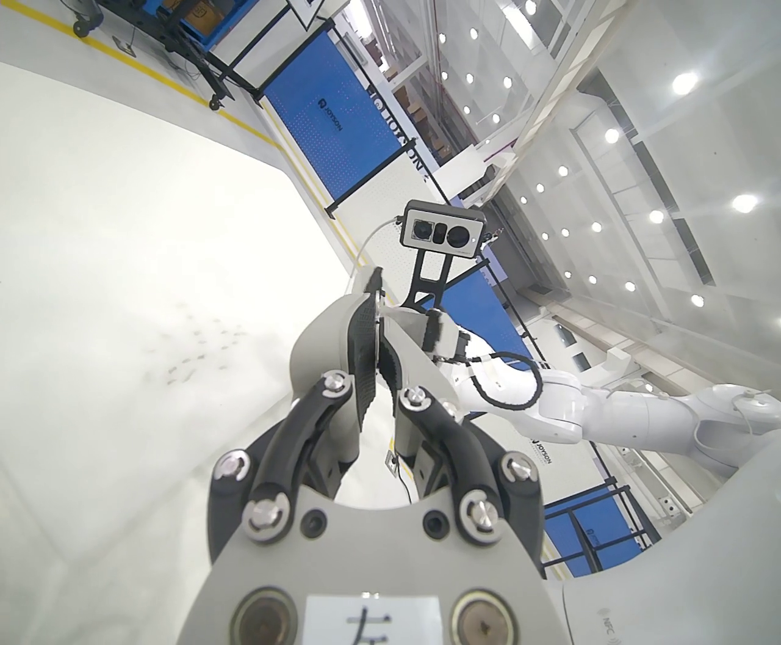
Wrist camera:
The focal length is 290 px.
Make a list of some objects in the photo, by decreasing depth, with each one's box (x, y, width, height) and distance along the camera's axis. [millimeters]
1. white partition panel: [475, 414, 129, 90]; 3333 mm
2. blue partition panel: [442, 272, 89, 98]; 3127 mm
3. white partition panel: [335, 156, 140, 148]; 3051 mm
4. blue partition panel: [265, 32, 136, 168]; 2928 mm
5. blue partition panel: [545, 488, 96, 89]; 2884 mm
6. cardboard box: [163, 0, 62, 36]; 2149 mm
7. white partition panel: [0, 64, 347, 496]; 258 mm

